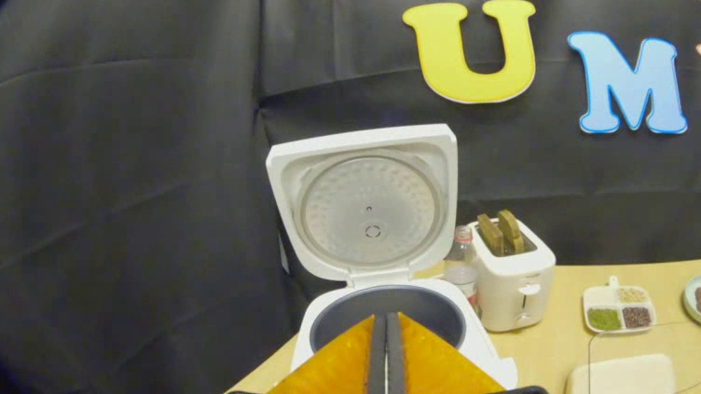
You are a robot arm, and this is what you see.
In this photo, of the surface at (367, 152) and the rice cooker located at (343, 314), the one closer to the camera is the surface at (367, 152).
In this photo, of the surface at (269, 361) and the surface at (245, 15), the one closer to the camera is the surface at (269, 361).
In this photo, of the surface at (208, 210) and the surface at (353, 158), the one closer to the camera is the surface at (353, 158).
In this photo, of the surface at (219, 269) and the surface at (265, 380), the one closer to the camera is the surface at (265, 380).
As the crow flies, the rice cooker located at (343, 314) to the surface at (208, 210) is 55.0 centimetres.
